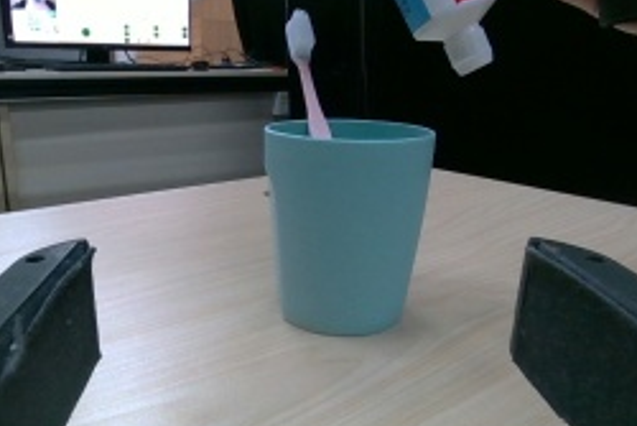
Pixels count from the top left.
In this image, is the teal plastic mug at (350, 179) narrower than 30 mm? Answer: No
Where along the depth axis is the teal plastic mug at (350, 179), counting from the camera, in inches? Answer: 9.8 in
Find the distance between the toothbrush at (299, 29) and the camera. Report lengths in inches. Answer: 12.6 in
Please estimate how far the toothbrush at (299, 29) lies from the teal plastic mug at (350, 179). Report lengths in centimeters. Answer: 12.0 cm
